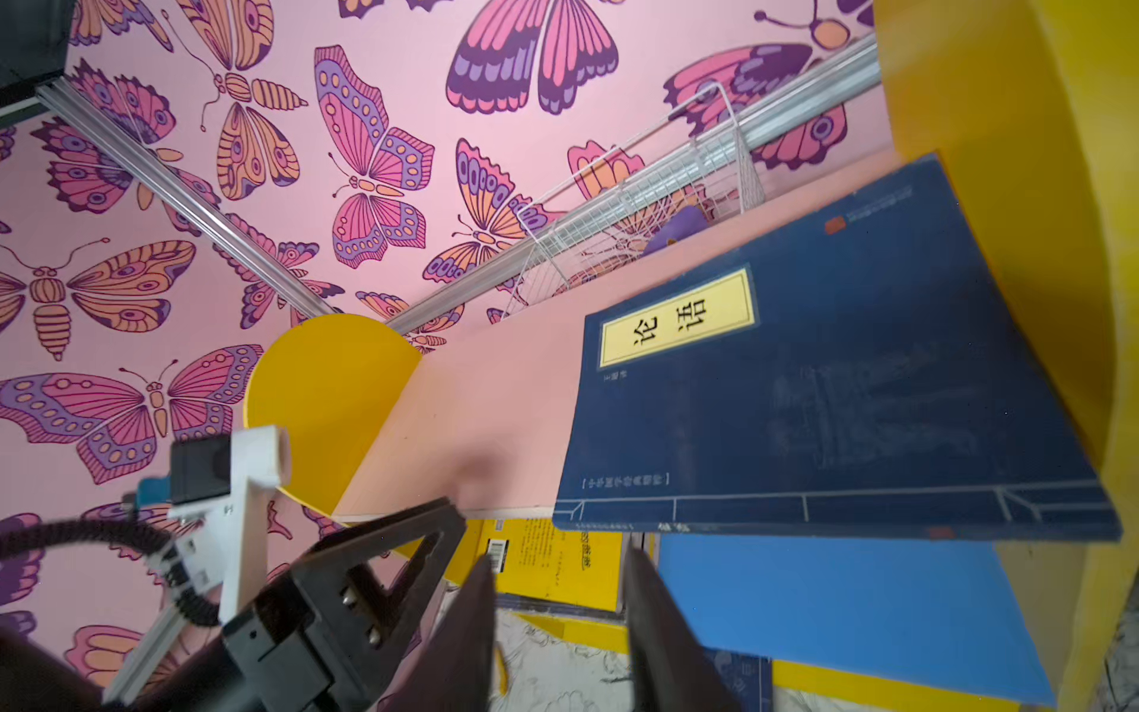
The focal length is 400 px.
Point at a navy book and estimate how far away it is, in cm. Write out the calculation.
Position in the image: (816, 389)
Edge pixels: (836, 536), (844, 198)
Size in the image = sqrt((844 - 836)**2 + (536 - 198)**2) = 338 px
Actual size ~ 12.9 cm
Distance = focal length * actual size / size in the image = 400 * 12.9 / 338 = 15.3 cm
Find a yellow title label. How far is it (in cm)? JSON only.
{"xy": [713, 310], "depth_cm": 20.1}
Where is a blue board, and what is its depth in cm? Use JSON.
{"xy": [907, 612], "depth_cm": 30.7}
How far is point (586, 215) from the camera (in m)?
0.493
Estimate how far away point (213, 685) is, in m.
0.175
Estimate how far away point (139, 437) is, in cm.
58.9
